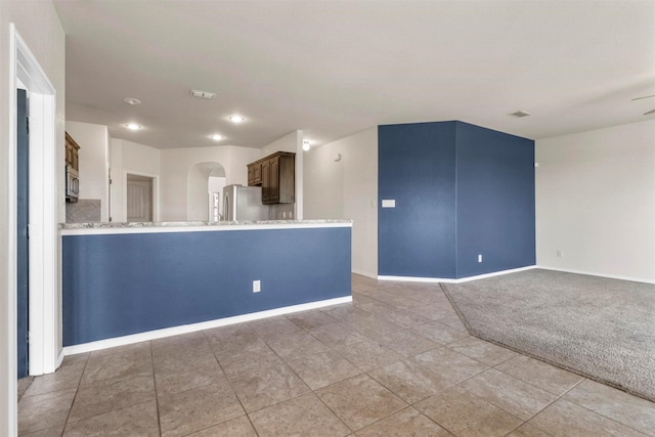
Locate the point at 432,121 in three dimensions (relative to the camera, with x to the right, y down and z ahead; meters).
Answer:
(1.63, -1.51, 4.79)

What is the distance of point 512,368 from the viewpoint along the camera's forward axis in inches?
85.2

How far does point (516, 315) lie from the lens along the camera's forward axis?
328 cm

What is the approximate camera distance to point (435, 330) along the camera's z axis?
9.43ft

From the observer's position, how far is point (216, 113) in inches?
171

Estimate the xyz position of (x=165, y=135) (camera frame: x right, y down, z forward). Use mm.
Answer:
(-2915, -1490, 5535)

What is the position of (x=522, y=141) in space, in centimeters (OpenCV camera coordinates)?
(366, -144, 579)

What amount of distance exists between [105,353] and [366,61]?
330 centimetres

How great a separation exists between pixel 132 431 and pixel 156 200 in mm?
5986

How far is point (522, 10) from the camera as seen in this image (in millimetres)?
2145

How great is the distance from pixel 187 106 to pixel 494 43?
359 centimetres

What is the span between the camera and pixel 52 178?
2021mm

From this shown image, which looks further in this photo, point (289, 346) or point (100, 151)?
point (100, 151)

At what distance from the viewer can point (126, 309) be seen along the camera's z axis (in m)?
2.57

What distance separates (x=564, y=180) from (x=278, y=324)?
5.75 m

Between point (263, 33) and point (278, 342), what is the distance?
2.51 metres

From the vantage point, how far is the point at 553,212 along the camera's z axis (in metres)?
5.81

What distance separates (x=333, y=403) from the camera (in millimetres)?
1762

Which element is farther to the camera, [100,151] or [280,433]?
[100,151]

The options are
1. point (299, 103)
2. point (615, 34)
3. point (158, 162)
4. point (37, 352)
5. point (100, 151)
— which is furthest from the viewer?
point (158, 162)

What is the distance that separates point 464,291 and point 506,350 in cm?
188

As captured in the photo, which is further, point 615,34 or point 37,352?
point 615,34

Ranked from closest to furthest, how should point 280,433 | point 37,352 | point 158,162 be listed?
point 280,433 < point 37,352 < point 158,162
